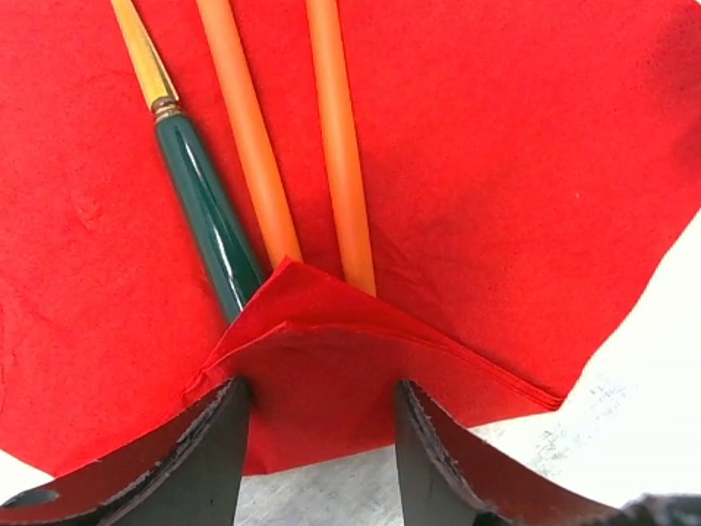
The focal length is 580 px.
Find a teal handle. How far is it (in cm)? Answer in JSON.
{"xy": [236, 274], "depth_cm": 14.3}
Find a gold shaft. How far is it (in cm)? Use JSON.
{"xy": [155, 82], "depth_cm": 13.9}
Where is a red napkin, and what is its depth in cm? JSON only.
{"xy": [552, 116], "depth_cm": 15.3}
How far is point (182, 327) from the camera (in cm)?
15.2
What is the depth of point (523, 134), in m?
0.153
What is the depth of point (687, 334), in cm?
16.5
